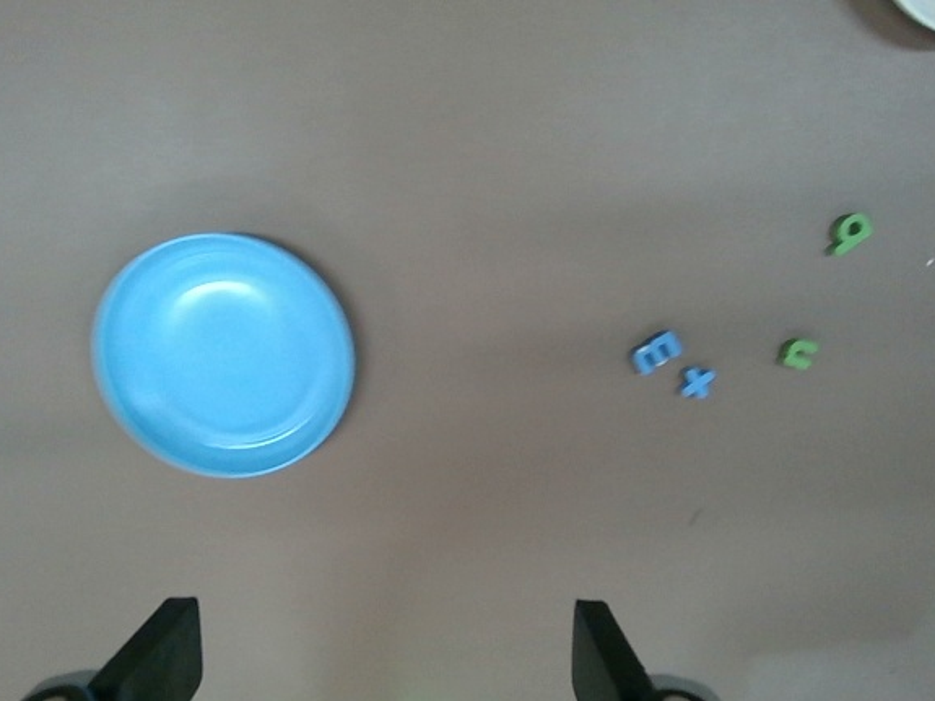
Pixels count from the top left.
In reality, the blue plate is 20.3cm wide.
